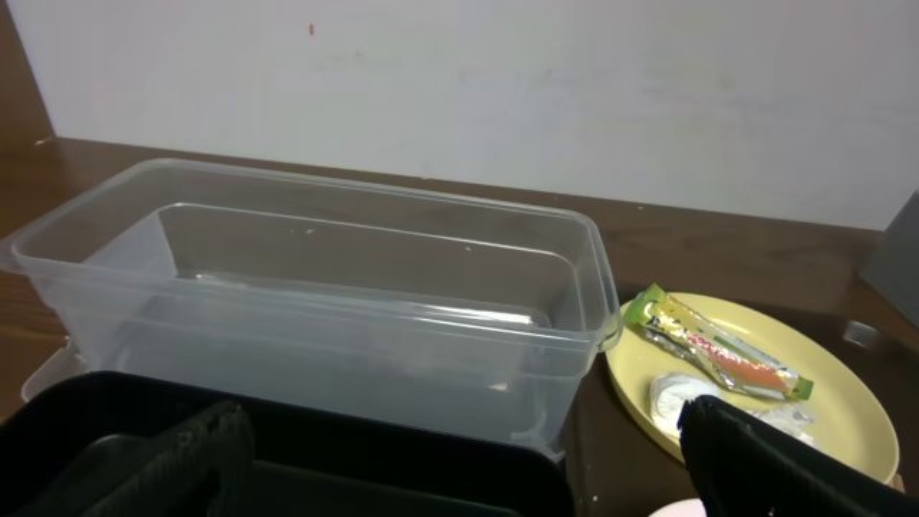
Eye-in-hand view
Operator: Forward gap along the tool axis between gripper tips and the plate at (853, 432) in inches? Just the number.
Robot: 6.0
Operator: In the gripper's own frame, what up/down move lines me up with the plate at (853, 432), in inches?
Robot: down 6.4
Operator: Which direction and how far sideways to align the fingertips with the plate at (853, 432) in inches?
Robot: right 10.1
